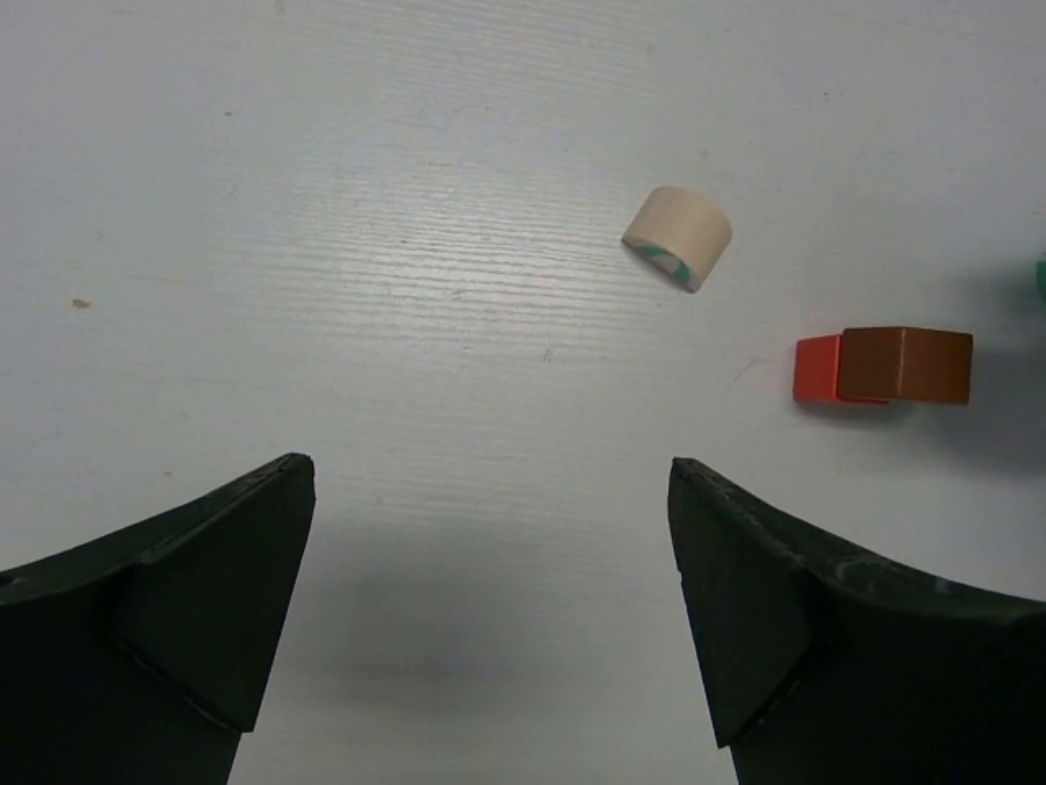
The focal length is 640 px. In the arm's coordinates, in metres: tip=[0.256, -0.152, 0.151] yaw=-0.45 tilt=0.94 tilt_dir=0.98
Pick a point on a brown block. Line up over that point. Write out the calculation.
Brown block: at (891, 363)
Where the gripper would land: (444, 448)
Error right in the image ≈ 0.176 m
Error up in the image ≈ 0.035 m
Image right, in the arm's axes = (cos(yaw), sin(yaw)) = (cos(-0.45), sin(-0.45)) = (0.900, -0.435)
Image up, in the arm's axes = (-sin(yaw), cos(yaw)) = (0.435, 0.900)
Move = error right · image right + error up · image up = 0.176 · (0.900, -0.435) + 0.035 · (0.435, 0.900) = (0.174, -0.045) m
Goal = tip + move = (0.256, -0.152) + (0.174, -0.045) = (0.430, -0.197) m
Distance to move = √(0.174² + (-0.045)²) = 0.180 m
Already lined up (within 0.02 m)? 0.180 ≥ 0.02, so no
